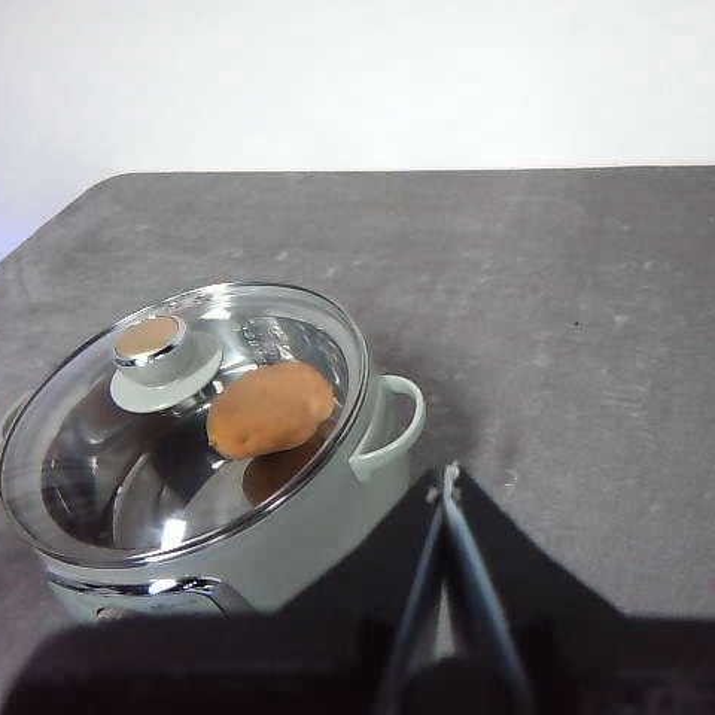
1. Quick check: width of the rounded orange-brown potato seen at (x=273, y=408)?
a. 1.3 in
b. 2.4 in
b
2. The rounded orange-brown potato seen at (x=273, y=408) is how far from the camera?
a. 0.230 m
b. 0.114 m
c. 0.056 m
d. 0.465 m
d
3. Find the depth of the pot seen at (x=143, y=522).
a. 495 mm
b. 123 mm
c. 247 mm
a
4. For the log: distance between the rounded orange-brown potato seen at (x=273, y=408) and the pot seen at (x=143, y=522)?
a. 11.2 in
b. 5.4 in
b
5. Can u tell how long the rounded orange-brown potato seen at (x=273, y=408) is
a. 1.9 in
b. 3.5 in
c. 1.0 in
b
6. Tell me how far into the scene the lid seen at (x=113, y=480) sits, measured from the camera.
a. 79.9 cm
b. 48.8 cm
b
